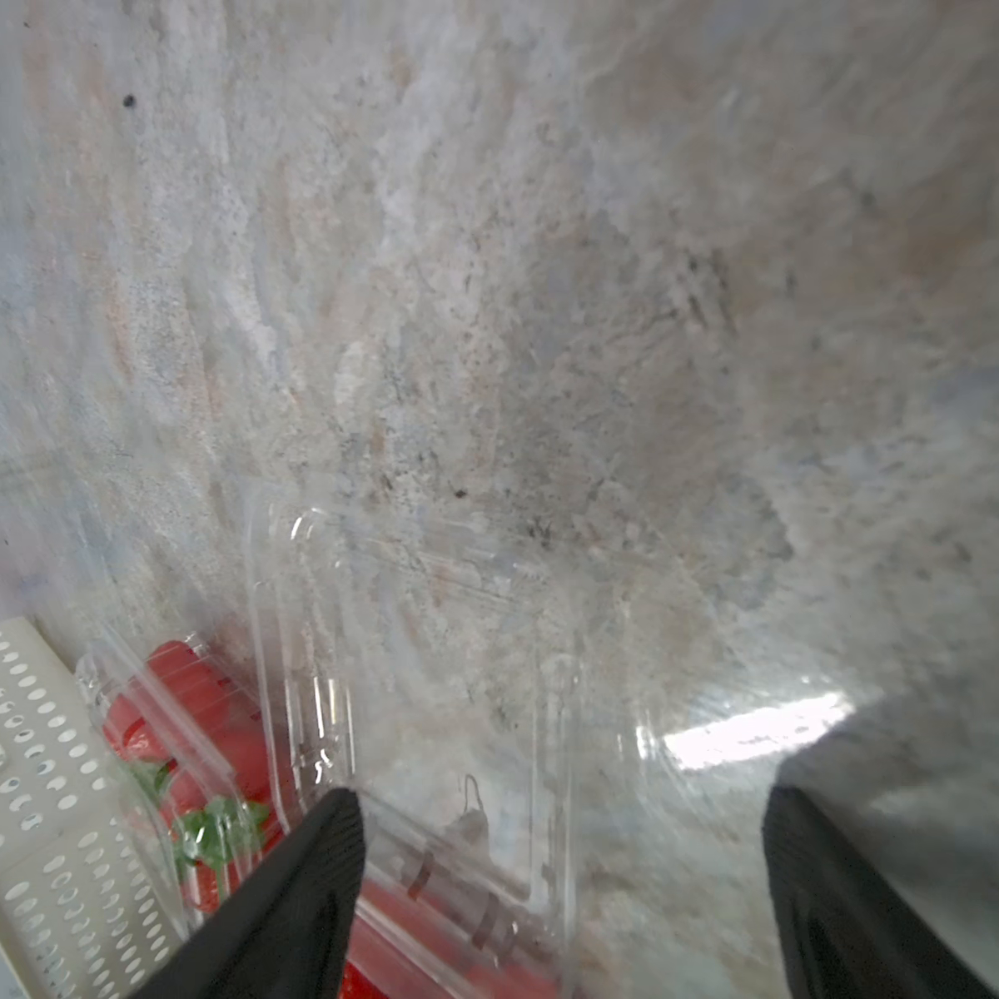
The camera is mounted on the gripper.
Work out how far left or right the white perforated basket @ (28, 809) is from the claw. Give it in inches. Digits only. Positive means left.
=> 11.9
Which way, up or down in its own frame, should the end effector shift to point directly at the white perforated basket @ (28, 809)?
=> down
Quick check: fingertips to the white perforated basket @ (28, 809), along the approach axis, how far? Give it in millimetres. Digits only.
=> 140
